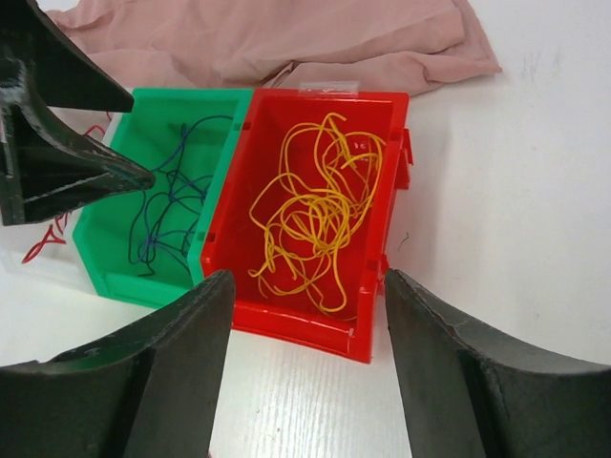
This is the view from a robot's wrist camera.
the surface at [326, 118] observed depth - 0.304 m
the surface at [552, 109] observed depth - 0.324 m
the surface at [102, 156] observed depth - 0.228 m
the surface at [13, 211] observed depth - 0.214 m
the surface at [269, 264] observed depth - 0.331 m
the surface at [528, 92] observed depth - 0.335 m
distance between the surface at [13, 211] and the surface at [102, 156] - 0.052 m
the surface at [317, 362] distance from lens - 0.313 m
